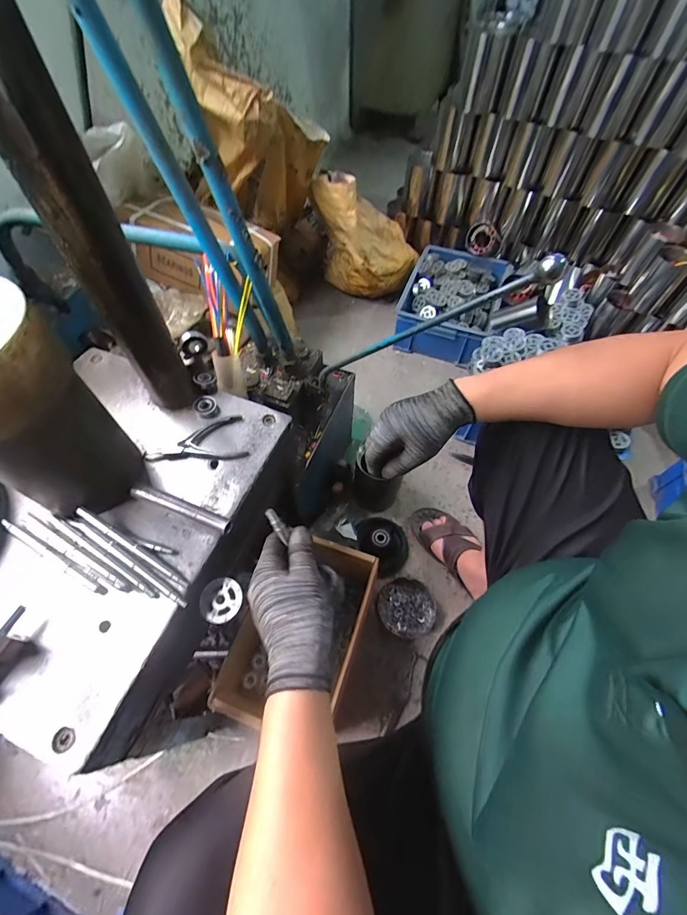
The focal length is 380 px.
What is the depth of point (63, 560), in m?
0.450
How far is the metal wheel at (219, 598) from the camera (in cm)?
47.5
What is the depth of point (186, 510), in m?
0.473
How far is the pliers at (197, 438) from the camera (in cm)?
54.2
